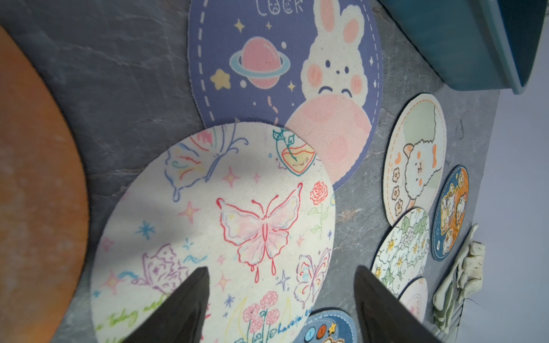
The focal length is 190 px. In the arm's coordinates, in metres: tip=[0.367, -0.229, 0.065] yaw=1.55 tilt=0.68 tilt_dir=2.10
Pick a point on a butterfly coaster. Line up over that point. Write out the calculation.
Butterfly coaster: pixel (222, 222)
Spot straight below the gripper: (238, 239)
Error right in the picture ≈ -0.011 m
Error up in the picture ≈ 0.014 m
Picture right, in the arm's axes = (cos(yaw), sin(yaw)) = (cos(1.55), sin(1.55)) = (0.021, 1.000)
Picture up, in the arm's axes = (-sin(yaw), cos(yaw)) = (-1.000, 0.021)
Move = error right × picture right + error up × picture up = -0.011 × (0.021, 1.000) + 0.014 × (-1.000, 0.021) = (-0.014, -0.011) m
New position = tip + move = (0.367, -0.229) + (-0.014, -0.011) = (0.353, -0.240) m
Length of the move = √((-0.014)² + (-0.011)²) = 0.018 m
Lined up before the move (within 0.02 m)? 0.018 < 0.02, so yes
